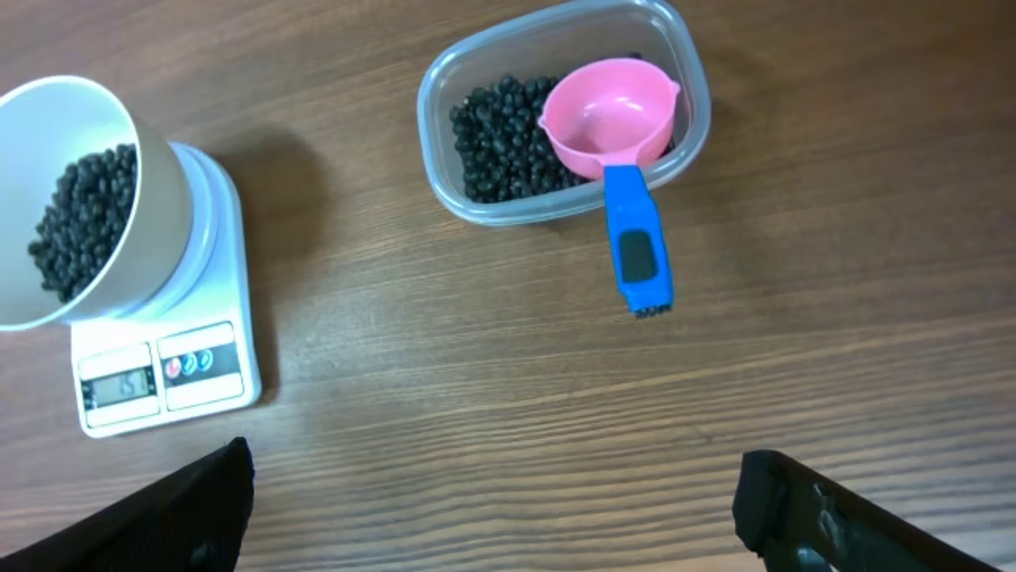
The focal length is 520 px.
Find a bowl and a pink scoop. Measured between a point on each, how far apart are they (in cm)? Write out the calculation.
Bowl: at (65, 118), depth ≈ 36.2 cm
Pink scoop: at (608, 108), depth ≈ 31.9 cm
Gap in the image plane ≈ 37.6 cm
Depth gap = 36.2 - 31.9 = 4.3 cm
Straight-line distance = √(gap in the image plane² + depth gap²) = √(37.6² + 4.3²) = 37.8 cm
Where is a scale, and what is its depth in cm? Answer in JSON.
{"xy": [164, 364], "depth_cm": 37.8}
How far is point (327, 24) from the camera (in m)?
0.422
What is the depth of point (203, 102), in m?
0.437
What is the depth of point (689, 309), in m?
0.324
